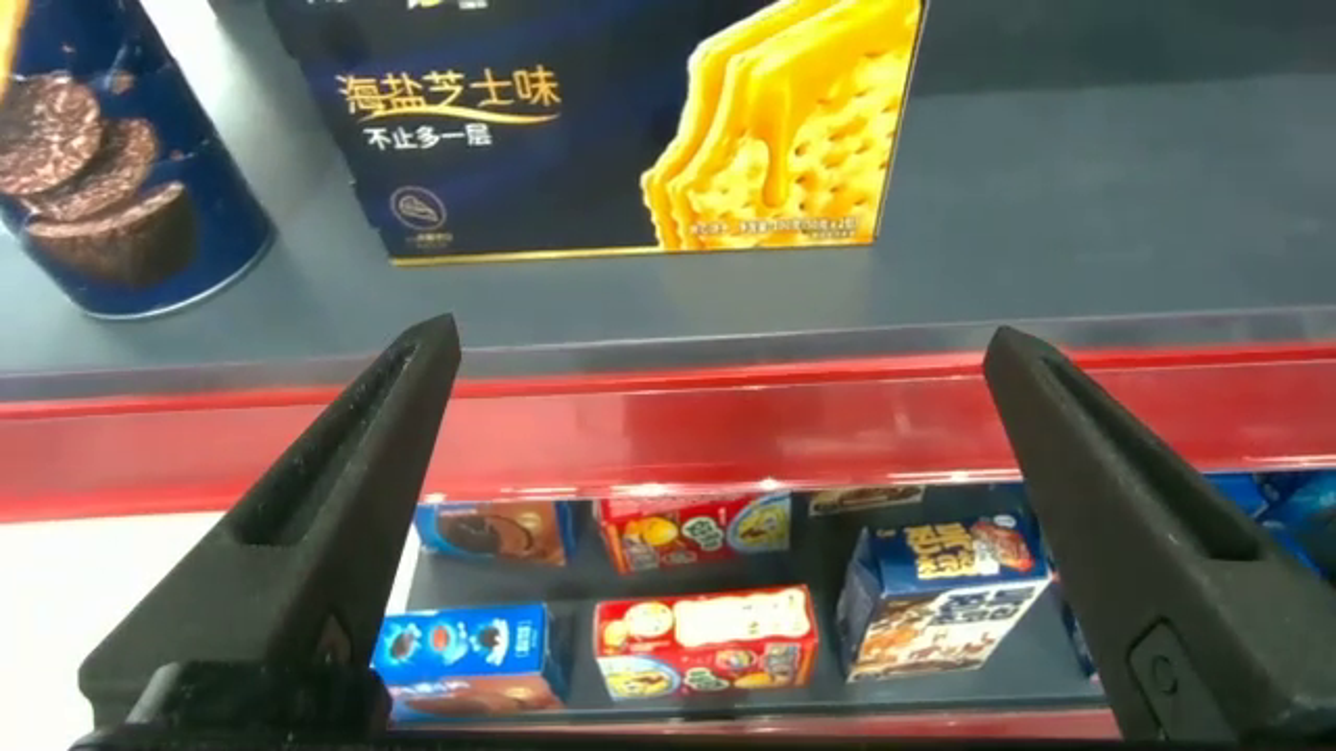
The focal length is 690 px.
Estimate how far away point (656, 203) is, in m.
0.203
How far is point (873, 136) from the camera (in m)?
0.185
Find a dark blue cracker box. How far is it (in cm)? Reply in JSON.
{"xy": [948, 576], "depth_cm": 40.6}
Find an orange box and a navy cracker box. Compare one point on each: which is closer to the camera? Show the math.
Orange box: pixel (717, 643), depth ≈ 45.2 cm
Navy cracker box: pixel (564, 128), depth ≈ 18.4 cm
Compare the depths: 18.4 < 45.2
Answer: navy cracker box
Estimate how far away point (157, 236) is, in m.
0.198
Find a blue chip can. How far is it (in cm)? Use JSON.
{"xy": [132, 211], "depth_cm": 19.1}
